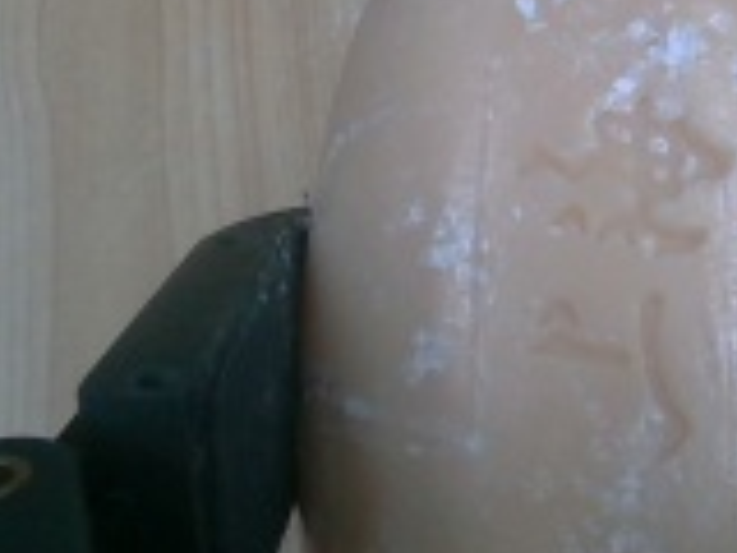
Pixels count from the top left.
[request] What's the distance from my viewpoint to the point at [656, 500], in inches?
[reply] The depth is 2.6 in.
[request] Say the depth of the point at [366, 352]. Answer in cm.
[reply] 7.5 cm.
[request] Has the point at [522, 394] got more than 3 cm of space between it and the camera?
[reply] yes
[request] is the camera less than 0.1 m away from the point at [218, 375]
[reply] yes
